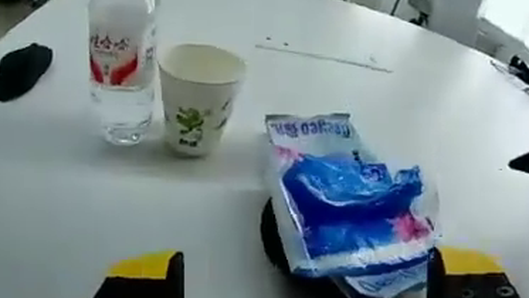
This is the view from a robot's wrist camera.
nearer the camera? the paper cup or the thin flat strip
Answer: paper cup
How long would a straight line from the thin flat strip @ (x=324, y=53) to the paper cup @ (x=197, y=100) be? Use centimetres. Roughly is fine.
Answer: 37
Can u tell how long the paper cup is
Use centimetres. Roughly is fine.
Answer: 10
